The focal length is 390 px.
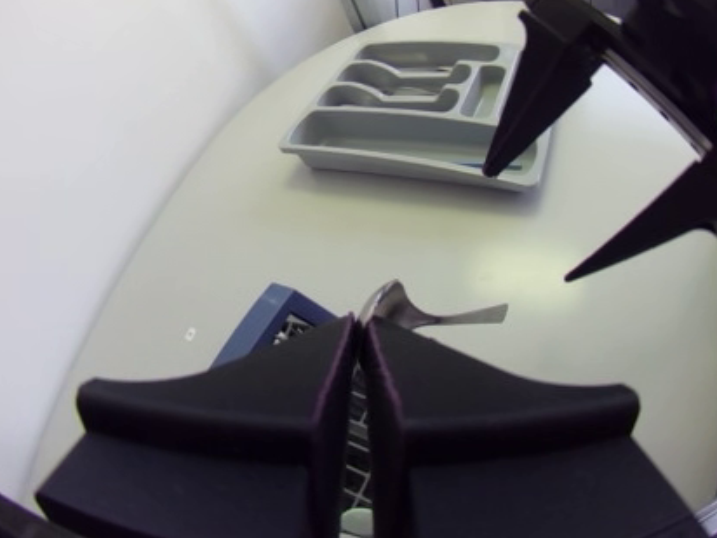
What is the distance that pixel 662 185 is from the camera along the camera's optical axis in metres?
0.339

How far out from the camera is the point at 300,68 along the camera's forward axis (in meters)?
0.796

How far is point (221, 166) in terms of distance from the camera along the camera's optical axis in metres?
0.686

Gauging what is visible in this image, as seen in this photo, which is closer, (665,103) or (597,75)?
(665,103)

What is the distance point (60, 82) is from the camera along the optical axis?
46.9 centimetres

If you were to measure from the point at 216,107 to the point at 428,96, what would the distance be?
1.599ft

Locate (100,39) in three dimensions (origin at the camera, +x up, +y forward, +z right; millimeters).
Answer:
(396, 505, -469)

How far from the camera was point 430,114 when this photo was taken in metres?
0.466

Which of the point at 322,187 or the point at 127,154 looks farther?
the point at 127,154

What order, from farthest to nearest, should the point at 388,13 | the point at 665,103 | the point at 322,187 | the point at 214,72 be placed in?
the point at 388,13 → the point at 214,72 → the point at 322,187 → the point at 665,103

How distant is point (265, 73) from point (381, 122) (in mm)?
530

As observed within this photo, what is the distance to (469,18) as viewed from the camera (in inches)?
26.33

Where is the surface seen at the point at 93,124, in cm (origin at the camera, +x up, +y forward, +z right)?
(24.0, 54.7, -47.1)

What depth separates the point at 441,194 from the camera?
1.498 feet

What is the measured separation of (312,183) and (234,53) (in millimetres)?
487

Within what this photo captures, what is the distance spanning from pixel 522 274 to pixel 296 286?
25.6cm

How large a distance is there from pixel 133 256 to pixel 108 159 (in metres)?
0.191

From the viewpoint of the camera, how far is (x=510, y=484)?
3.8 cm

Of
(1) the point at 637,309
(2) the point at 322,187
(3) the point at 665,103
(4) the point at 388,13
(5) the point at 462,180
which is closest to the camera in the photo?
(3) the point at 665,103

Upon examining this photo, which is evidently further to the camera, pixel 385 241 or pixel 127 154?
pixel 127 154

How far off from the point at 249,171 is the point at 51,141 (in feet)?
1.197

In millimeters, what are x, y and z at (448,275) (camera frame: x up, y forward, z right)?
(-8, 397, 92)

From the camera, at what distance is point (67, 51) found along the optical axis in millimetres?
459
